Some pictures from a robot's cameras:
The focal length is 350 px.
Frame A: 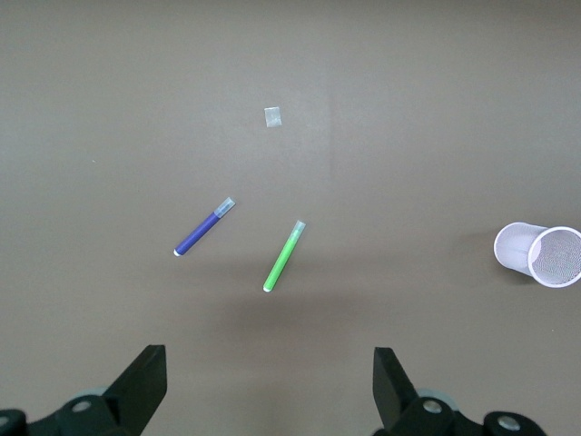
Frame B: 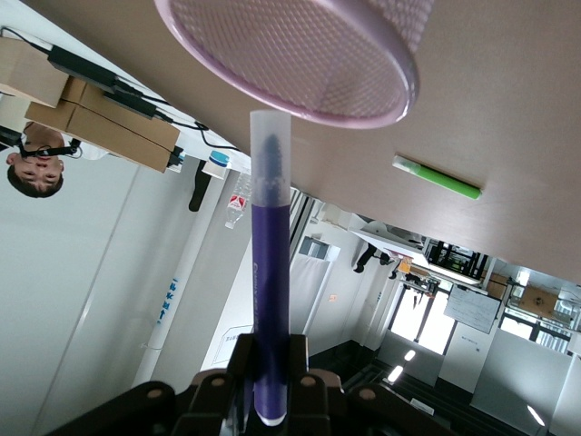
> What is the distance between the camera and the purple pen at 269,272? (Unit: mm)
133 mm.
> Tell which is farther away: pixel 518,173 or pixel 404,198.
Pixel 404,198.
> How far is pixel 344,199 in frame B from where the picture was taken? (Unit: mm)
1040 mm.
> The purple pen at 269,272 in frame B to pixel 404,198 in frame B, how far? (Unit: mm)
632 mm.
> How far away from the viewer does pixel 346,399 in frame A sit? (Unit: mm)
625 mm.
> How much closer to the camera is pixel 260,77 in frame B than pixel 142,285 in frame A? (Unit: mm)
440 mm.
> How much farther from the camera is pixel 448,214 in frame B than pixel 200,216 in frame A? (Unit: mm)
129 mm.
